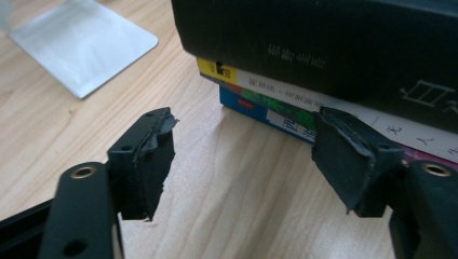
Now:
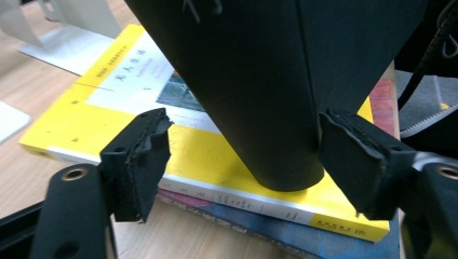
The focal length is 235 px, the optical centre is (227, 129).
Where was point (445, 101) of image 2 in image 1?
out of view
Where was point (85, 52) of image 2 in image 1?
out of view
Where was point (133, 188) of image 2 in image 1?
on the gripper
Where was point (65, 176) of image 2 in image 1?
on the gripper
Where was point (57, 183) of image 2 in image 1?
on the gripper
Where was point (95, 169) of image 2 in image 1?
on the gripper
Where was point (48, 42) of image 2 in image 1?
out of view
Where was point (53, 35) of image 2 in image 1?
out of view
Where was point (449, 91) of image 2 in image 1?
out of view
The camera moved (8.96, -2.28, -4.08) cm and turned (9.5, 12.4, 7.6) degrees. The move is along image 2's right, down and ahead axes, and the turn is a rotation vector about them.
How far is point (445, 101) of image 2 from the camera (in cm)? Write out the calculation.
Same point in image 1: out of view, so can't triangulate
Depth: about 131.0 cm
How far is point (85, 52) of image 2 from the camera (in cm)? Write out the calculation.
Same point in image 1: out of view, so can't triangulate
Depth: about 31.4 cm
